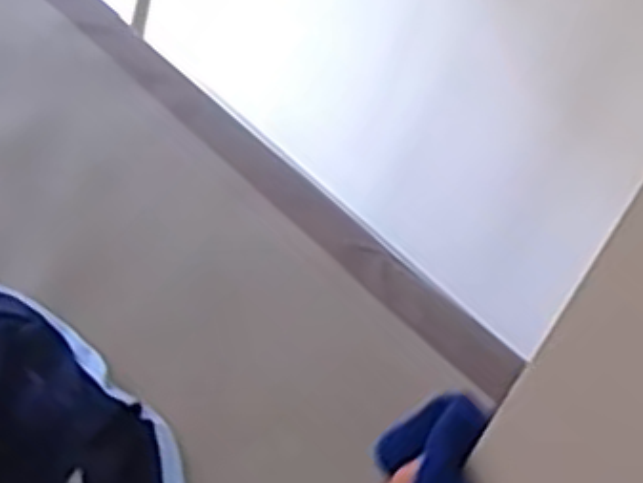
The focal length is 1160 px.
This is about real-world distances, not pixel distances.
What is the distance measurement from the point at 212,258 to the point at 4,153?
13.70 inches

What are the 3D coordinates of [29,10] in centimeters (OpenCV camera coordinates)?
(-49.3, -39.1, 191.7)

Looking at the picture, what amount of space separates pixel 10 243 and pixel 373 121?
101.0 centimetres

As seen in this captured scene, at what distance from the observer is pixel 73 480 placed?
1191 millimetres

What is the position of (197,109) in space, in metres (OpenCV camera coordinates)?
(-0.211, -0.222, 1.951)

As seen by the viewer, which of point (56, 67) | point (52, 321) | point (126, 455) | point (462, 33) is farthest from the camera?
point (462, 33)

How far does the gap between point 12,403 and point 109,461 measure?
4.82 inches

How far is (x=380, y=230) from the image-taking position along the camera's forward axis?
2342 millimetres

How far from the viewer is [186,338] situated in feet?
4.638

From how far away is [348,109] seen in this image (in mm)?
2340

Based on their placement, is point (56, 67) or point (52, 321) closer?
point (52, 321)

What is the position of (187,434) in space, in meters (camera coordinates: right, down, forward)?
(-0.154, 0.222, 1.325)

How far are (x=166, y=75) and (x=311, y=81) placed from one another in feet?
1.640

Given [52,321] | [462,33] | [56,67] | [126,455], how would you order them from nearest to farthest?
[126,455] → [52,321] → [56,67] → [462,33]

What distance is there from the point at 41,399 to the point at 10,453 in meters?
0.080

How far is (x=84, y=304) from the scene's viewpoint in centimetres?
145.8

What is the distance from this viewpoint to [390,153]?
2.333m

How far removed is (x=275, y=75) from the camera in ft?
7.736

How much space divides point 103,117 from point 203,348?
1.457 feet

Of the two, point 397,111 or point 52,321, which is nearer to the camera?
point 52,321

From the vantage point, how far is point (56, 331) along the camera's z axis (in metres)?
1.345

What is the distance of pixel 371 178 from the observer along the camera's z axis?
232.8 cm
